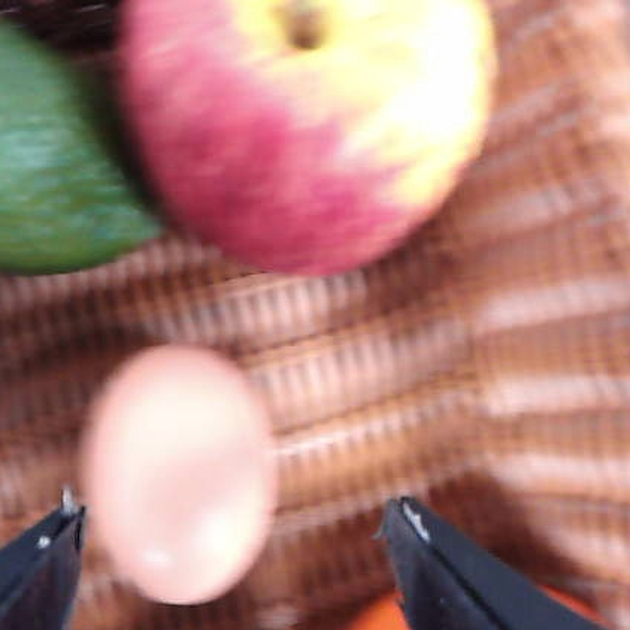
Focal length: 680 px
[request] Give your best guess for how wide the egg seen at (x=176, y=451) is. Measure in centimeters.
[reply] About 4.4 cm
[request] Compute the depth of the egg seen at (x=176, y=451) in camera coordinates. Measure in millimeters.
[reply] About 146 mm
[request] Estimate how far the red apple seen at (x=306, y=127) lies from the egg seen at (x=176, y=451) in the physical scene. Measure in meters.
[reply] About 0.072 m
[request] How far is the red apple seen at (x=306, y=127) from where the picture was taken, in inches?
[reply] About 4.4 in
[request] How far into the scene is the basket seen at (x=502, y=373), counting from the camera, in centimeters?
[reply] About 17.6 cm
